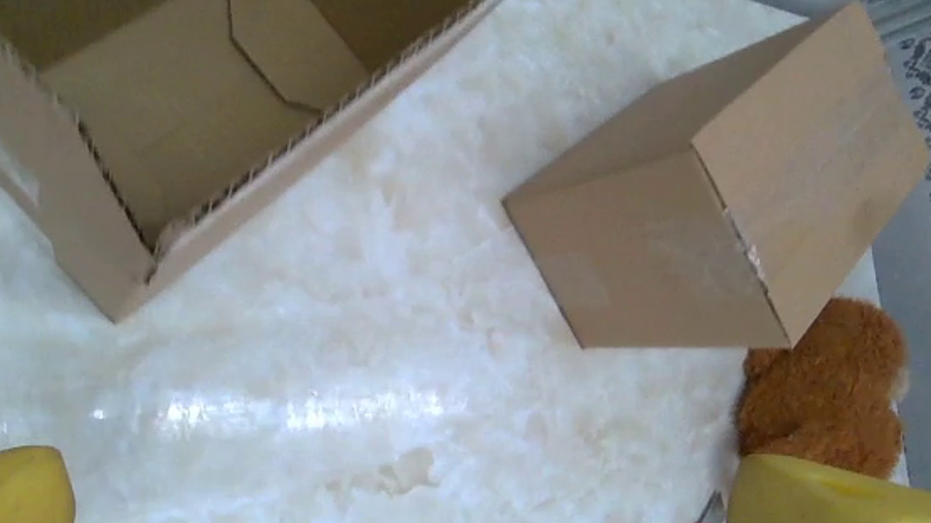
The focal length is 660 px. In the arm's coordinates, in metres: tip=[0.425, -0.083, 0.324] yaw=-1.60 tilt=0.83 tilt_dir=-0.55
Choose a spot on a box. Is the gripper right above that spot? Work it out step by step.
Box: pixel (710, 217)
Where the gripper would land: (123, 425)
Gap right in the image ≈ 0.271 m
Gap up in the image ≈ 0.114 m
Image right, in the arm's axes = (cos(yaw), sin(yaw)) = (cos(-1.60), sin(-1.60)) = (-0.029, -1.000)
Image up, in the arm's axes = (-sin(yaw), cos(yaw)) = (1.000, -0.029)
Move = gap right × image right + gap up × image up = 0.271 × (-0.029, -1.000) + 0.114 × (1.000, -0.029) = (0.106, -0.274) m
New position = tip + move = (0.425, -0.083) + (0.106, -0.274) = (0.531, -0.357) m
Length of the move = √(0.106² + (-0.274)²) = 0.294 m
Lined up (within 0.02 m)? 0.294 ≥ 0.02, so no
